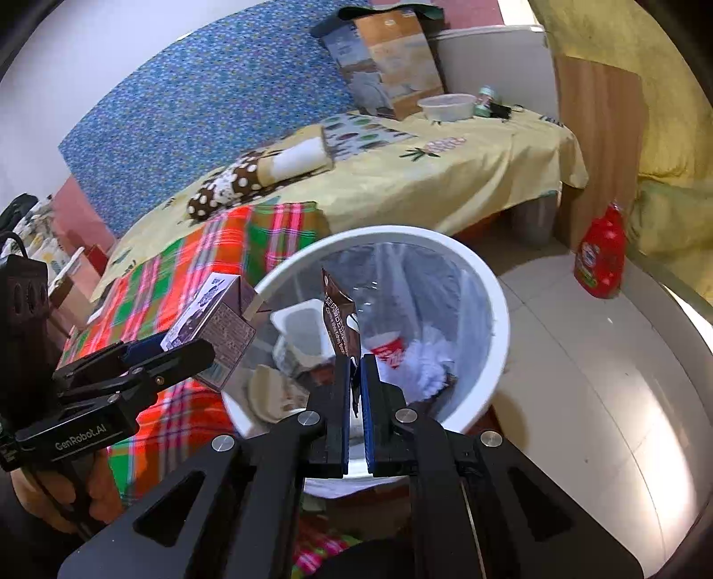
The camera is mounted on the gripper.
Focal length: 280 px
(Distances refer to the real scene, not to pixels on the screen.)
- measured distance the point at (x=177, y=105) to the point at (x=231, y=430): 152.0 cm
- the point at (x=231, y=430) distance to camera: 18.9 cm
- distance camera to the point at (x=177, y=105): 93.0 cm
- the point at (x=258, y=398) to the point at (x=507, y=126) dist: 89.0 cm
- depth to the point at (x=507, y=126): 59.7 cm
